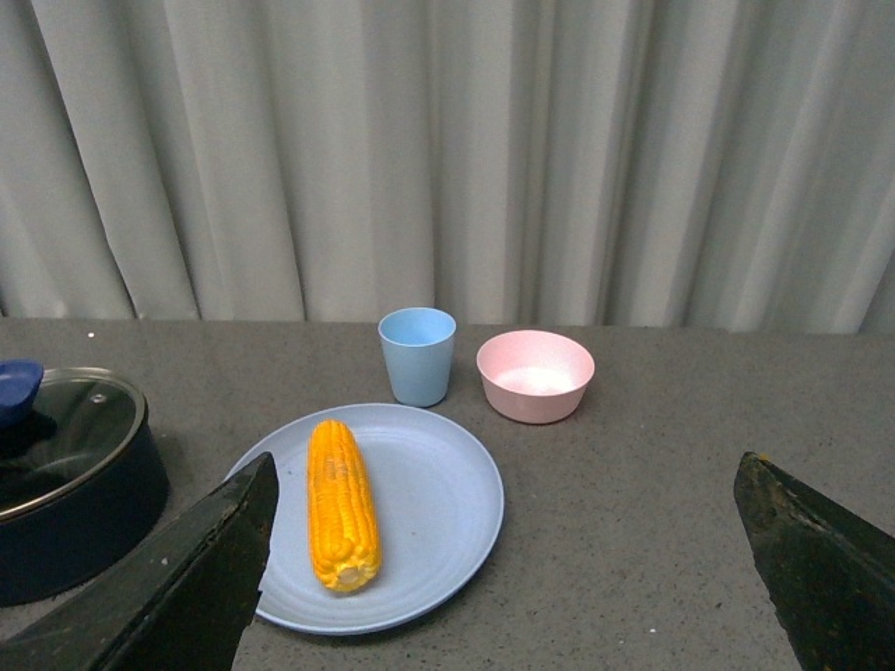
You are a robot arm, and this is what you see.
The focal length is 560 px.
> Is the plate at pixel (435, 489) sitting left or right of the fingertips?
Left.
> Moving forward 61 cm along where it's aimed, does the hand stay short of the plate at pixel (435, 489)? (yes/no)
No.
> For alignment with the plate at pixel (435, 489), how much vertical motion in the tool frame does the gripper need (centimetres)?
Down 27.3 cm.
